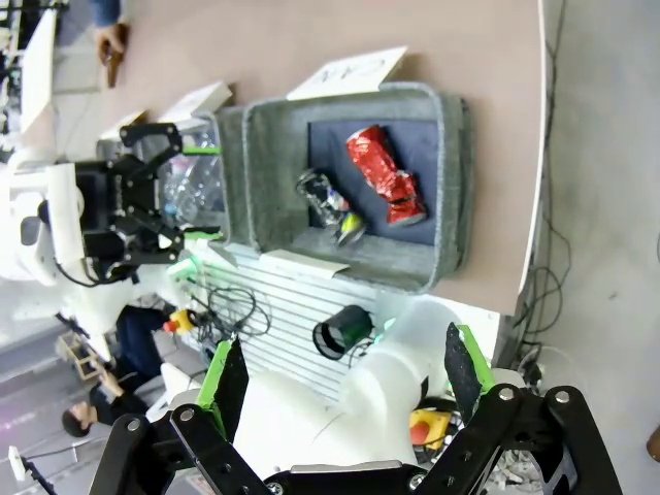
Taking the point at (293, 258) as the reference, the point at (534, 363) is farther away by 25 in.
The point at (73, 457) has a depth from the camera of 99 in.
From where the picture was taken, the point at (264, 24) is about 21 in away.
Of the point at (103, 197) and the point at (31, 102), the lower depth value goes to the point at (103, 197).
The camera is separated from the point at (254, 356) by 41 in.
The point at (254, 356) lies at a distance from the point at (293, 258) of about 24 in.
